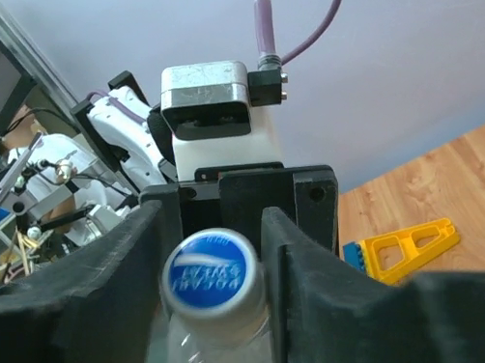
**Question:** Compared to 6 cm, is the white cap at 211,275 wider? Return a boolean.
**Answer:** False

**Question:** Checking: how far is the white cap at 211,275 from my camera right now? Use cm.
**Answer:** 12.1 cm.

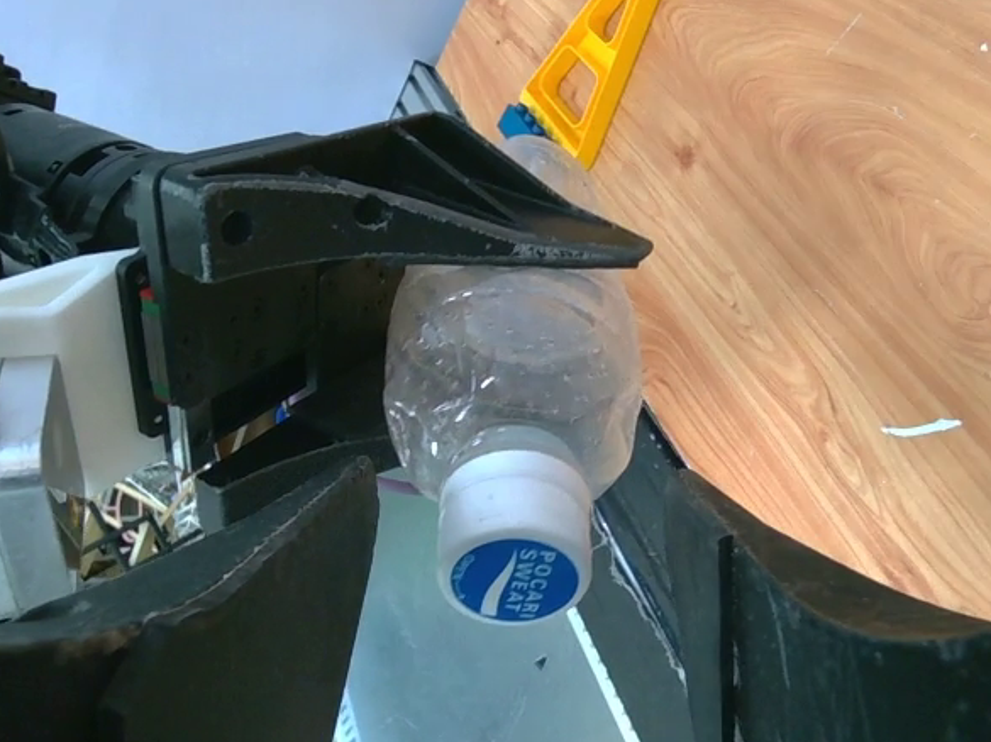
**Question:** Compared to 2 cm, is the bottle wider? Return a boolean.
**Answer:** True

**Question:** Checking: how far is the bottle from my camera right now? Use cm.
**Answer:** 16.0 cm.

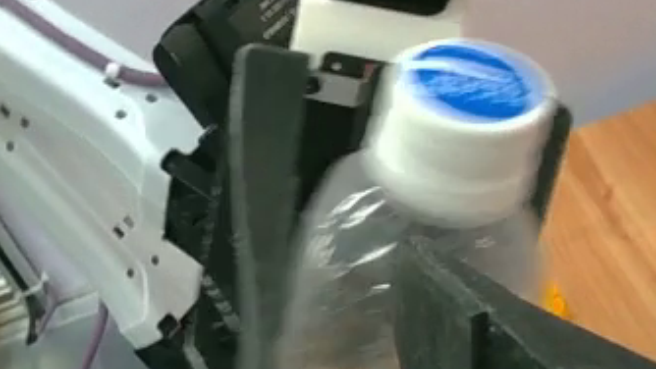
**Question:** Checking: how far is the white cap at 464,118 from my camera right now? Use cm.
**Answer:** 15.2 cm.

